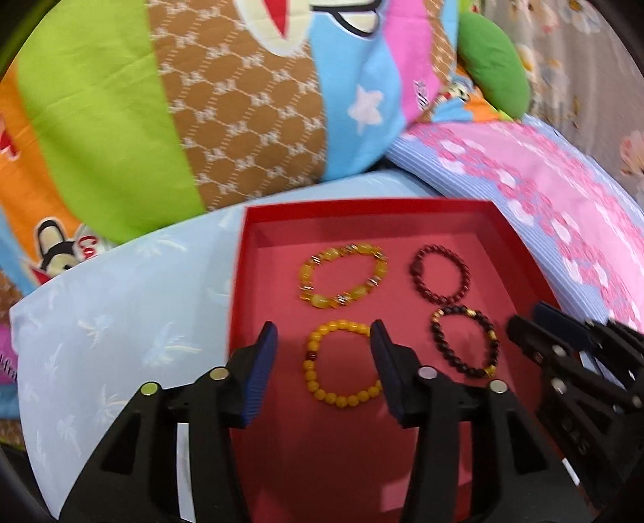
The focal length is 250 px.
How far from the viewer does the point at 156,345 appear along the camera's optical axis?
16.2 cm

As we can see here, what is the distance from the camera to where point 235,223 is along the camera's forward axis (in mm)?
228

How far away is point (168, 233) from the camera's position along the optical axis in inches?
8.25

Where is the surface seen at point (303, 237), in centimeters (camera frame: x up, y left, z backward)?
(2.1, 1.6, -21.6)

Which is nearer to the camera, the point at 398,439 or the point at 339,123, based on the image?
the point at 398,439

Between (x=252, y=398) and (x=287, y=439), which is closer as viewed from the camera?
(x=252, y=398)

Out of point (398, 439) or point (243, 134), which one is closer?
point (398, 439)

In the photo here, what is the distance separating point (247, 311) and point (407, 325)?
12.0 centimetres

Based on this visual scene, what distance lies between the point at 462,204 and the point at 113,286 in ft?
1.16

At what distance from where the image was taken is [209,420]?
54mm

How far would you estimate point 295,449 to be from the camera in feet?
0.40

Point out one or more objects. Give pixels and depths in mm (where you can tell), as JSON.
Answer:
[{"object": "shallow red cardboard box", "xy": [257, 250], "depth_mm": 216}, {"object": "round yellow bead bracelet", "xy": [342, 364]}, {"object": "amber oval bracelet", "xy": [342, 281]}]

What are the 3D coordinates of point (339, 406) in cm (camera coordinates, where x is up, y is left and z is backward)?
(-9.3, -1.1, -13.9)

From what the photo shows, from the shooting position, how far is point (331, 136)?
0.777 feet

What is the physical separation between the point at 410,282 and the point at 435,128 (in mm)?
292

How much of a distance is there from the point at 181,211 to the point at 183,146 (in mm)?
68

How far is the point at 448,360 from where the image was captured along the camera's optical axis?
6.16 inches

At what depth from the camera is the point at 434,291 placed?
195 mm
